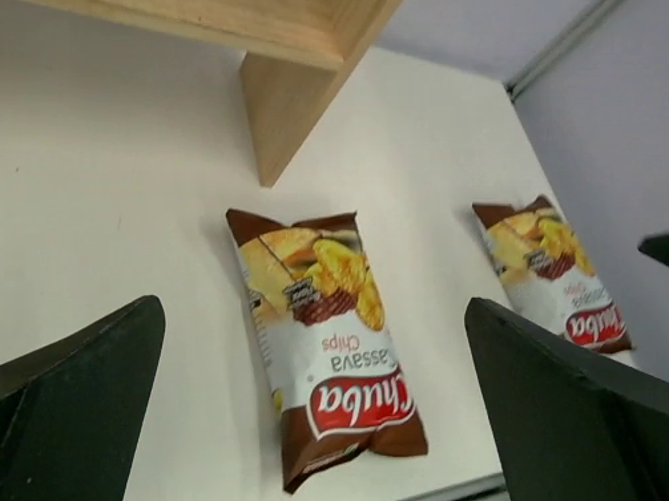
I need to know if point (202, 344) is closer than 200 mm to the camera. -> Nope
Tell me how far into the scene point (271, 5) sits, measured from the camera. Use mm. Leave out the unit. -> 467
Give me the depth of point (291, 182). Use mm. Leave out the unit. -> 671
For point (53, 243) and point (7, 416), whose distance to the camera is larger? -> point (53, 243)
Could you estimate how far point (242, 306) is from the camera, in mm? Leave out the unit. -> 555
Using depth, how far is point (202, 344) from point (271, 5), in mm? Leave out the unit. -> 330
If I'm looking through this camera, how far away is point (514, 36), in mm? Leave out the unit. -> 1002
